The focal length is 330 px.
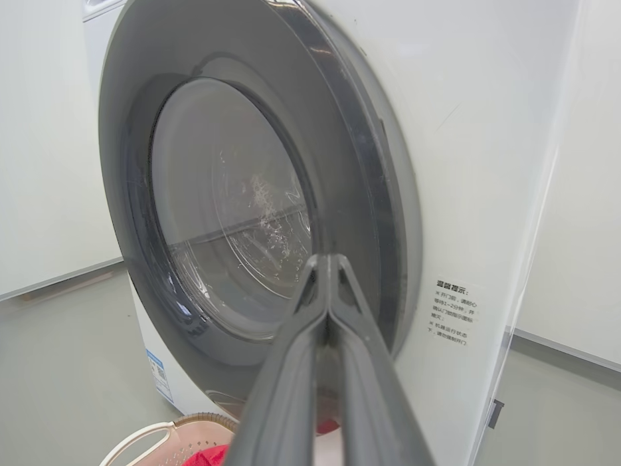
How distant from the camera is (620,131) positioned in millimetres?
575

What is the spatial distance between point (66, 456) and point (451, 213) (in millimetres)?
802

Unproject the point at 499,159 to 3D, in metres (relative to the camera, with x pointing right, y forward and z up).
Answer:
(0.117, 0.204, 0.045)

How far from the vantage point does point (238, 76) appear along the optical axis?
252 mm

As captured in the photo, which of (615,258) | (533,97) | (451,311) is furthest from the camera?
(615,258)

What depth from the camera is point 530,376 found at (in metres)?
0.742

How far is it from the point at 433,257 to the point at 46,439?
0.840 m

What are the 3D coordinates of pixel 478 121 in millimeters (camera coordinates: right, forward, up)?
(103, 204, 68)

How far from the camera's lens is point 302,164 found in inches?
9.31

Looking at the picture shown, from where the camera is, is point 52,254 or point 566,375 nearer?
point 566,375

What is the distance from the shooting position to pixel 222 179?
14.48 inches

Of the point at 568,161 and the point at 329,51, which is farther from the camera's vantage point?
the point at 568,161

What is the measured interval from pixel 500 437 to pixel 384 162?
667 millimetres

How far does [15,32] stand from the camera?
0.878 meters

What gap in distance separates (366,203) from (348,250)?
3.7 centimetres

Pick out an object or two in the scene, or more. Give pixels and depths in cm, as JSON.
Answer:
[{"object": "door", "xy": [355, 162], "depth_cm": 20.8}]

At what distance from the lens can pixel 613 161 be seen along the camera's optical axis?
1.937 ft

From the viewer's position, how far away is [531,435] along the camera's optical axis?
1.921 ft
